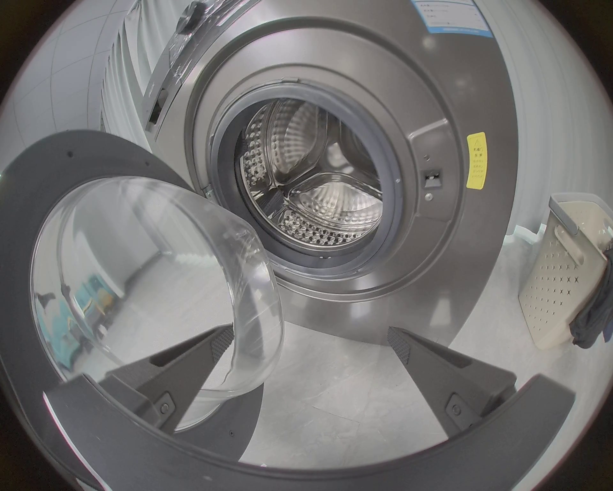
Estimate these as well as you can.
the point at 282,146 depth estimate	49.0 centimeters
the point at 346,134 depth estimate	37.6 centimeters
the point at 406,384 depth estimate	30.4 centimeters
